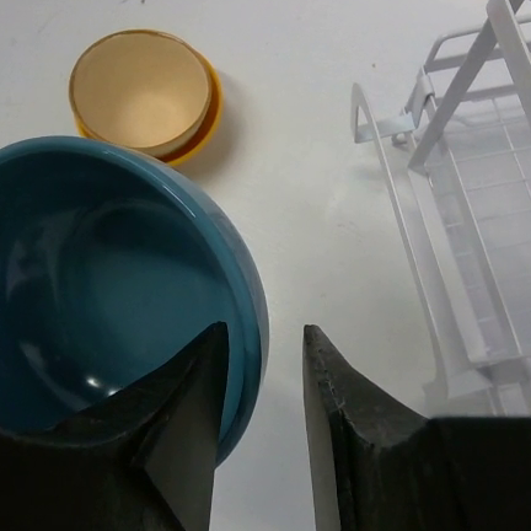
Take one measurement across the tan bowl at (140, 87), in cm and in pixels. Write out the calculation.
True span ≈ 11.2 cm
Edge pixels: (74, 68), (207, 110)
Span in the image = √((207 − 74)² + (110 − 68)²) = 139 px
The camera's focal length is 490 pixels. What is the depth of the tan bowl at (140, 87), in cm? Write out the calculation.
Distance = focal length × true span / span in the image = 490 × 11.2 / 139 = 39.5 cm
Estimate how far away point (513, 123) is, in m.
0.442
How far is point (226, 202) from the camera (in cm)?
43.8
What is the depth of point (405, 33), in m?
0.481
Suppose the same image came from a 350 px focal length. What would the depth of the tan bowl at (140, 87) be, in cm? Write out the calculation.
Distance = focal length × true span / span in the image = 350 × 11.2 / 139 = 28.2 cm
